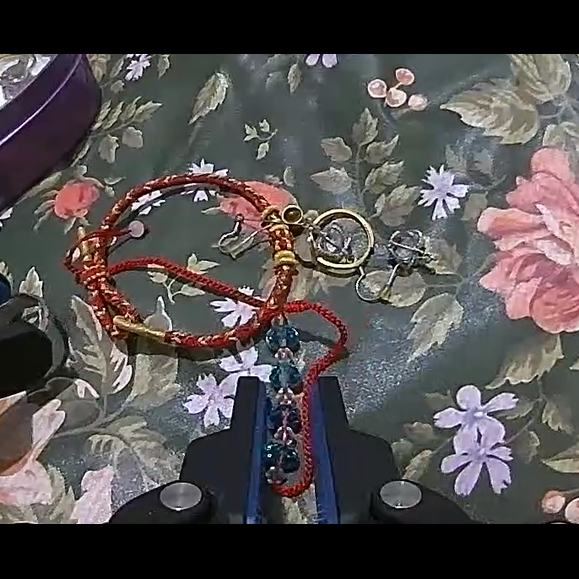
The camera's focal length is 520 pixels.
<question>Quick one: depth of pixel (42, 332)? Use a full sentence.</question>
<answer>Pixel (42, 332) sits 4.6 inches from the camera.</answer>
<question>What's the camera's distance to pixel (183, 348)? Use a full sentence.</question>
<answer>Pixel (183, 348) lies at roughly 5.2 inches from the camera.</answer>
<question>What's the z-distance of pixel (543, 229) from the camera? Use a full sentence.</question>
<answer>The distance from the camera to pixel (543, 229) is 5.2 inches.</answer>
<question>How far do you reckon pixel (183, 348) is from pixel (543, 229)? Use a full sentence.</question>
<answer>distance from pixel (183, 348) to pixel (543, 229) is roughly 4.0 inches</answer>
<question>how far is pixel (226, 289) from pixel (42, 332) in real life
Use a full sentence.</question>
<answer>Pixel (42, 332) and pixel (226, 289) sit about 2.0 inches from each other.</answer>
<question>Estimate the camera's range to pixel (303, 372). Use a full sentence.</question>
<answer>The picture puts pixel (303, 372) at a depth of 5.0 inches.</answer>
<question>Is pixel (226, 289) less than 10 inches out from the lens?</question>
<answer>Yes</answer>
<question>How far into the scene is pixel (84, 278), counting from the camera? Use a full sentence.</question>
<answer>From the lens, pixel (84, 278) is about 5.5 inches away.</answer>
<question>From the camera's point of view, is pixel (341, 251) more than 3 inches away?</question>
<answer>Yes</answer>
